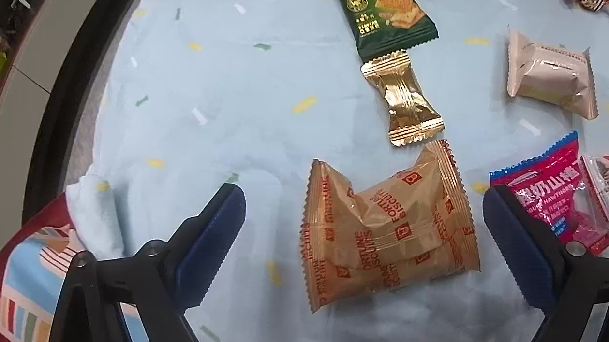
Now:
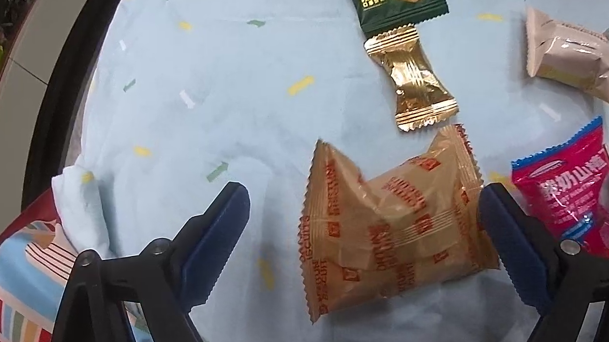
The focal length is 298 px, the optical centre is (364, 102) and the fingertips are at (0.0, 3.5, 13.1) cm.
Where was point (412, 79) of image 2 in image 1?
[403, 100]
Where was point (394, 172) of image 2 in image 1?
[382, 185]
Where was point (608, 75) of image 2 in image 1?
[585, 93]
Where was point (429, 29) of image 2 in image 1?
[420, 54]
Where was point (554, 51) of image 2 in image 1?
[533, 72]
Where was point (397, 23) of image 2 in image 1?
[391, 49]
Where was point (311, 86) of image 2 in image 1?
[314, 105]
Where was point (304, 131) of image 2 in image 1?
[308, 146]
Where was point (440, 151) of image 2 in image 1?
[424, 165]
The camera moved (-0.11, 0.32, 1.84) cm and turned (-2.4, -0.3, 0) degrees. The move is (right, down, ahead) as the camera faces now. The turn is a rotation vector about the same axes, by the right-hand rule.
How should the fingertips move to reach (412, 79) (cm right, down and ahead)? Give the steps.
In image 1: (403, 100)
Lens distortion: small
Without the rotation = (403, 100) rotated by (2.4, 0.3, 0) degrees = (405, 88)
Disparity in y = 88 - 79 = 9 px, too small to triangulate
Depth by eye: about 14.1 cm
Right of the camera = (x - centre x) * depth / focal length = (412 - 364) * 14.1 / 298 = 2.3 cm
Down from the camera = (y - centre y) * depth / focal length = (79 - 102) * 14.1 / 298 = -1.1 cm
From the fingertips = (right, down, depth) - fingertips = (2.3, -1.1, 14.1) - (0.0, 3.5, 13.1) = (2.3, -4.6, 1.0) cm
Between the fingers? no
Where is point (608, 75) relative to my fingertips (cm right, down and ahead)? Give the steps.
In image 1: (585, 93)
Lens distortion: too large to triangulate
Depth by eye: about 11.5 cm
Right of the camera: about 12.6 cm
Down from the camera: about -1.4 cm
From the fingertips = (right, down, depth) - fingertips = (12.6, -1.4, 11.5) - (0.0, 3.5, 13.1) = (12.6, -4.9, -1.6) cm
Between the fingers? no
